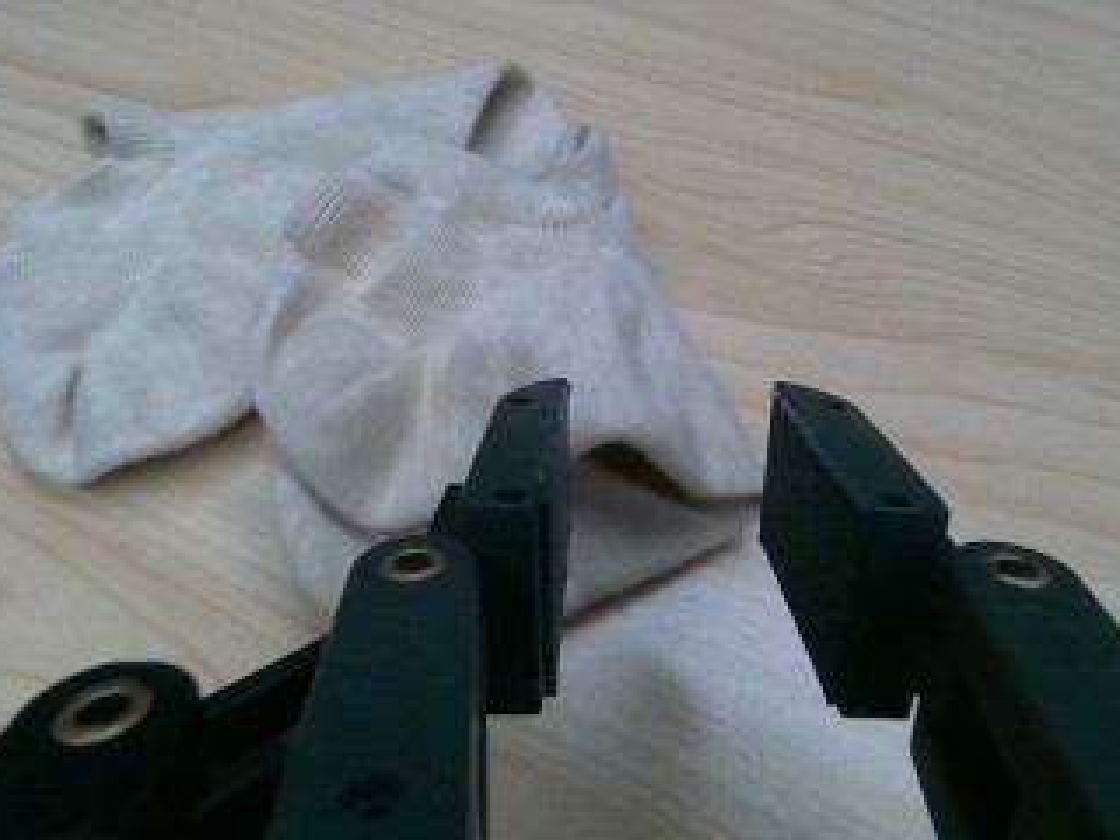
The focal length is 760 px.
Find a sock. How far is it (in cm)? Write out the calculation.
Pixel: (467, 288)
Edges: (271, 478), (656, 294)
Apparent span = √((656 - 271)² + (478 - 294)²) = 427 px
Real span ≈ 8.5 cm
Depth = focal length · real span / apparent span = 760 · 8.5 / 427 = 15.1 cm
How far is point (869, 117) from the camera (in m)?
0.232
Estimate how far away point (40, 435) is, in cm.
13.9
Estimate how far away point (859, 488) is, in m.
0.076
